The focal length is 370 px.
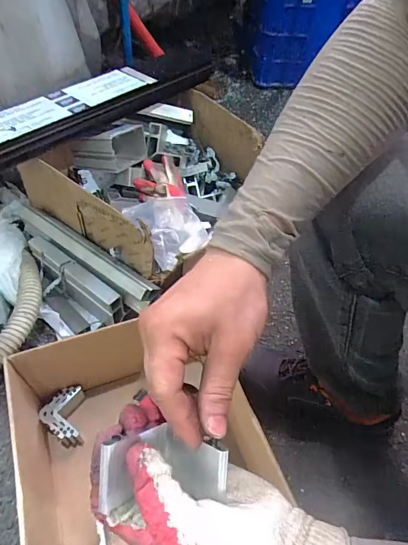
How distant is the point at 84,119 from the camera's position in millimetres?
759

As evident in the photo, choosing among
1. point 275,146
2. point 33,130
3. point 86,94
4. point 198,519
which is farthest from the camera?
point 86,94

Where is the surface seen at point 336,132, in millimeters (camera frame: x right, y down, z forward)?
(95, -101, 276)

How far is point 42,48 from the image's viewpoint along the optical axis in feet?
2.57

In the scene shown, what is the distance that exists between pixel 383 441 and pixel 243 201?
58.6 centimetres

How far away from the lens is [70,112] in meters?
0.73

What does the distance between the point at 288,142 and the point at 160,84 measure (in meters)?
0.69

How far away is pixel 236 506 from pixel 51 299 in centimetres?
64.1

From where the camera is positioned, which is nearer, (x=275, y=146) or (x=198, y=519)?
(x=198, y=519)

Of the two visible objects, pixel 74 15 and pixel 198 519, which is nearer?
pixel 198 519

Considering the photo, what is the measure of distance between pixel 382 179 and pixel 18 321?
0.64 m

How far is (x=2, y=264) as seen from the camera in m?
0.74

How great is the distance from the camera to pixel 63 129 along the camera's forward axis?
0.73m

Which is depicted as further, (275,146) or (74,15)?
(74,15)

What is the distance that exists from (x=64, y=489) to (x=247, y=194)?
0.57 metres

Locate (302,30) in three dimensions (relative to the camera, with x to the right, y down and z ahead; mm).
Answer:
(357, -882, 1391)

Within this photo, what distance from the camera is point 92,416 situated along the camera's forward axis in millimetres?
642

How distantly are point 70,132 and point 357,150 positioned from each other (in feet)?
2.07

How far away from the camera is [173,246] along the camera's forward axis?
724mm

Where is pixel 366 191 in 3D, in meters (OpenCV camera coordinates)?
(0.135, -0.067, 0.321)

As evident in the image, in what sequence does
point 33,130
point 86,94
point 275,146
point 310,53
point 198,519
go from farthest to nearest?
1. point 310,53
2. point 86,94
3. point 33,130
4. point 275,146
5. point 198,519

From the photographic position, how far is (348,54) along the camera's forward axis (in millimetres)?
279

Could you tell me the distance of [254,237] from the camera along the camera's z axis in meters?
0.26
